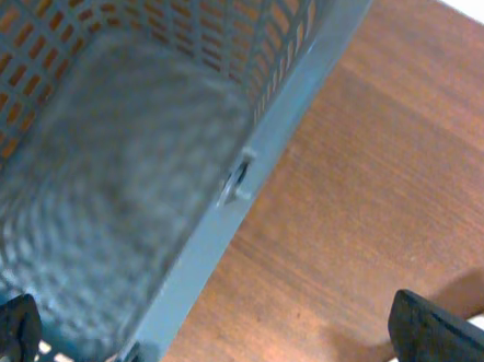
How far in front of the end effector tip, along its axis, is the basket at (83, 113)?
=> 0.352 m
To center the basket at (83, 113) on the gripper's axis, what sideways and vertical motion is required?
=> 0.163 m to the left; 0.036 m down
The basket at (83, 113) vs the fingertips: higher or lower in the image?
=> higher
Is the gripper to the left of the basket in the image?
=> no
